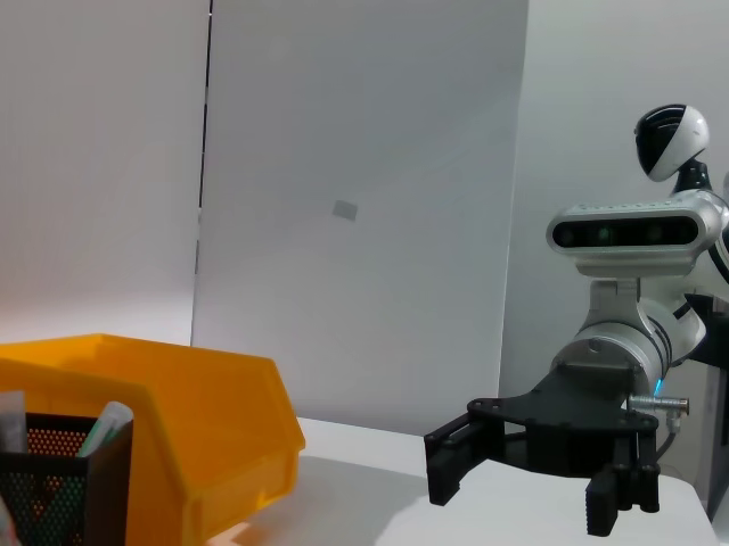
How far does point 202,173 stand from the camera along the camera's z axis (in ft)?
2.96

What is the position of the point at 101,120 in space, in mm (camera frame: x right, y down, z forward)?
(-259, -159, 711)

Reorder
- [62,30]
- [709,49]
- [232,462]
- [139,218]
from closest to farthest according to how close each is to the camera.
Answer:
[232,462], [62,30], [139,218], [709,49]

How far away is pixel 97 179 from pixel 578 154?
2.23 m

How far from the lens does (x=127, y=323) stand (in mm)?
776

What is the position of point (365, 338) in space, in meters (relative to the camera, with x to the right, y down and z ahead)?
(0.010, 0.077, 0.850)

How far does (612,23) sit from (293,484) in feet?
8.25

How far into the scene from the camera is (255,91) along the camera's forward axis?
2.897 ft

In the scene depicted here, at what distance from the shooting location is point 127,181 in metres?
0.76

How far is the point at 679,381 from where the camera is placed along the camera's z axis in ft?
7.73

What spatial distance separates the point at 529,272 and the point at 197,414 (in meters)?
2.25

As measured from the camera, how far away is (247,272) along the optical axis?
890 mm

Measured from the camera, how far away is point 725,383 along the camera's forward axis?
1803mm

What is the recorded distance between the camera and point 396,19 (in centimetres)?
83.5

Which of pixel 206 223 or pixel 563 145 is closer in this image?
pixel 206 223

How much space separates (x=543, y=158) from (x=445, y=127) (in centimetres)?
193.8

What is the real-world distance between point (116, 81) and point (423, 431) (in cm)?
52.2

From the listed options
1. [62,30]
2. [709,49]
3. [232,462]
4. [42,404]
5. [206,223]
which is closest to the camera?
[42,404]

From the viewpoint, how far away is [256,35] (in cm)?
88.2

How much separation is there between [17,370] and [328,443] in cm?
36.0

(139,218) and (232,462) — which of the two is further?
(139,218)

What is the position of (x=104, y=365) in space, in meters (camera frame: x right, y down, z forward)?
(-0.216, 0.077, 0.599)

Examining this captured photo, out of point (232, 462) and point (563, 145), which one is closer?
point (232, 462)
